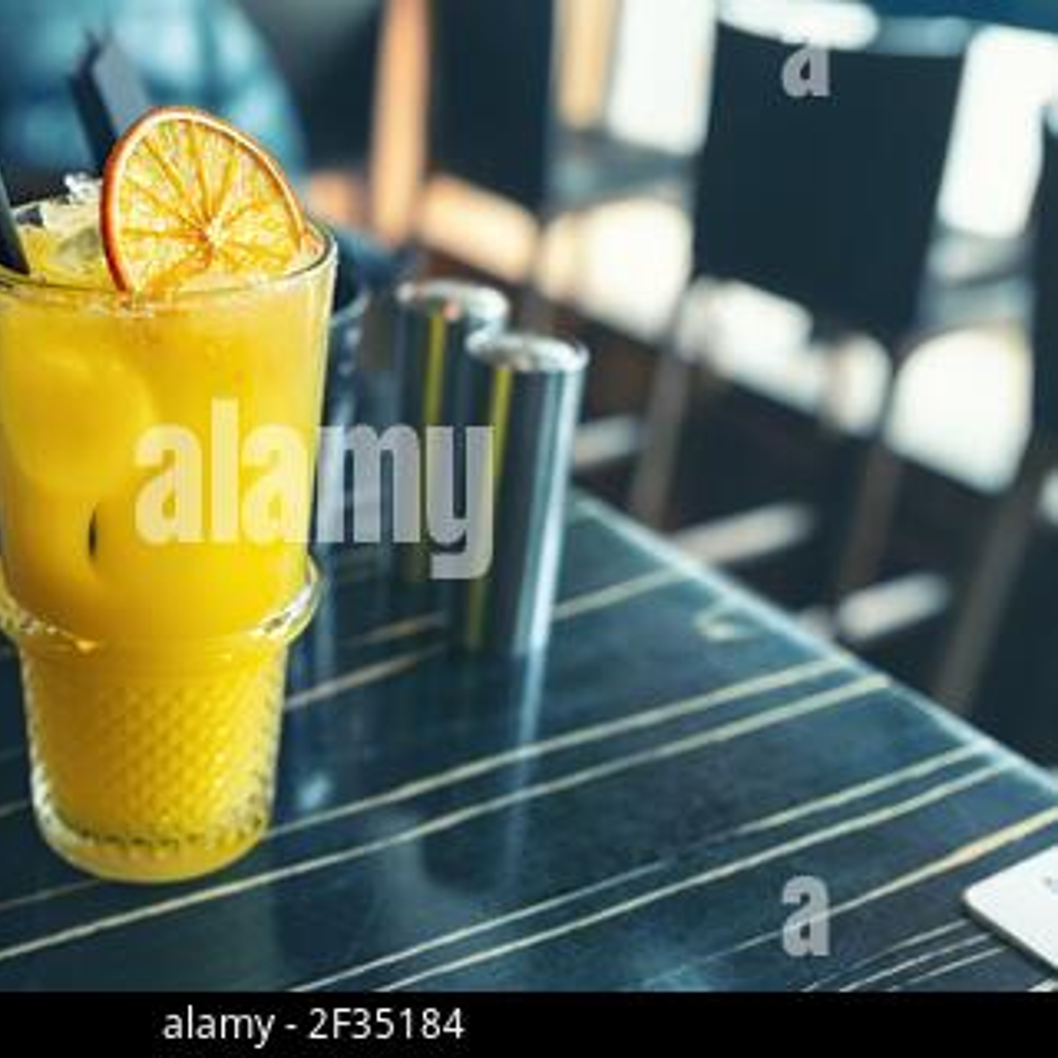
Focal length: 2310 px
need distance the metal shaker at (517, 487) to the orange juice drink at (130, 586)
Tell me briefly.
approx 5.3 inches

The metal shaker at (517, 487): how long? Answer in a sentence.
That's around 3.4 inches.

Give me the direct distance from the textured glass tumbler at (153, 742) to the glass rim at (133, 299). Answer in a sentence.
It's about 4.4 inches.

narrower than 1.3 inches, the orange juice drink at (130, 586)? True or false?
false

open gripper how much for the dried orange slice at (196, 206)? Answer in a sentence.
I'd put it at 1.8 inches.

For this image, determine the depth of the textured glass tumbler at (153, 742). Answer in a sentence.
It's about 21.7 inches away.

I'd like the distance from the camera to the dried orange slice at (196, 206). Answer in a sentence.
Its depth is about 20.5 inches.

